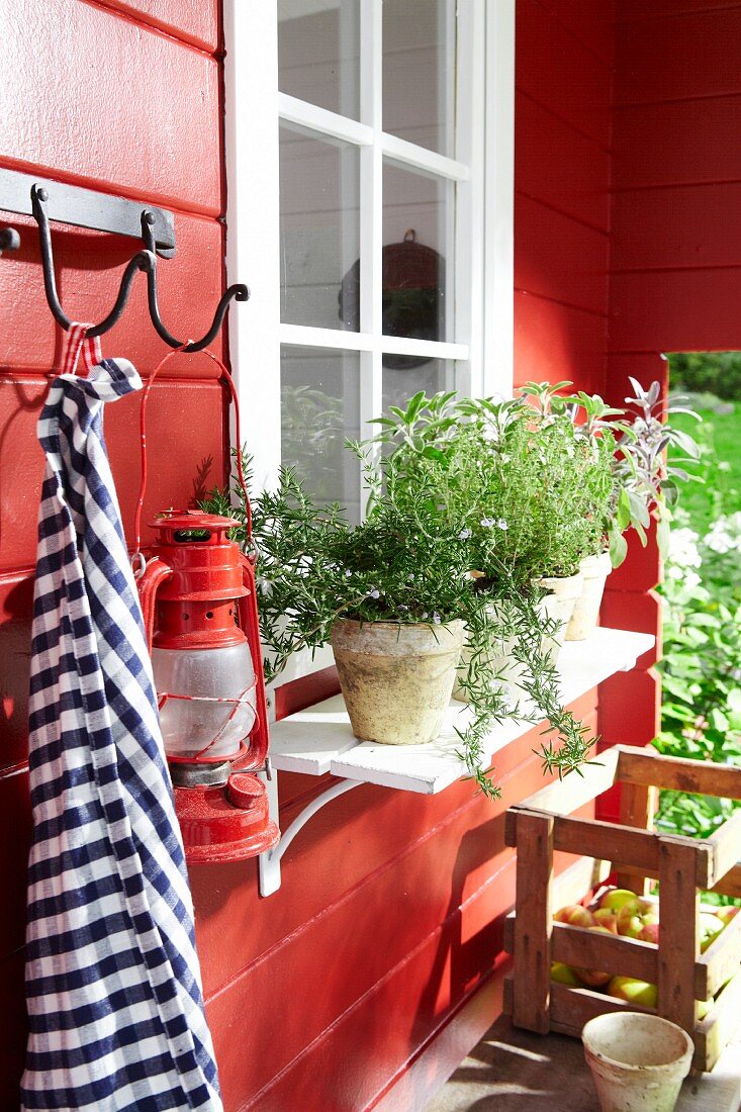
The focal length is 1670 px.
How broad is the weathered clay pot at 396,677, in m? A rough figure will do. 0.1 meters
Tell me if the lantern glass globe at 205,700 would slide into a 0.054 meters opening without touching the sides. no
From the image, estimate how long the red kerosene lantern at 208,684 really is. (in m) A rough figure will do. 0.3 meters
